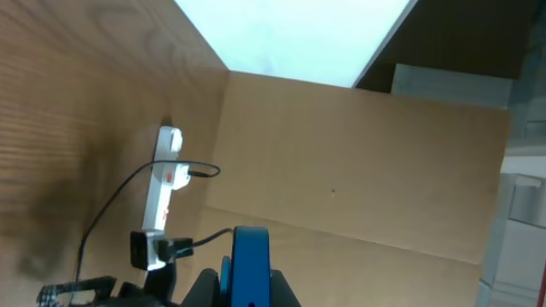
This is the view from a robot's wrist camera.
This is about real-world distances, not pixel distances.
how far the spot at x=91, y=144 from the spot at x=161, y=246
162mm
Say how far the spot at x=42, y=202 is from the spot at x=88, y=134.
99mm
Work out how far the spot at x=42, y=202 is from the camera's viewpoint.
361mm
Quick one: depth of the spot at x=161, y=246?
377mm
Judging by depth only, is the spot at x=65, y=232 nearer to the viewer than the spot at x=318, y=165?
Yes
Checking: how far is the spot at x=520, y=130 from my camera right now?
2926mm
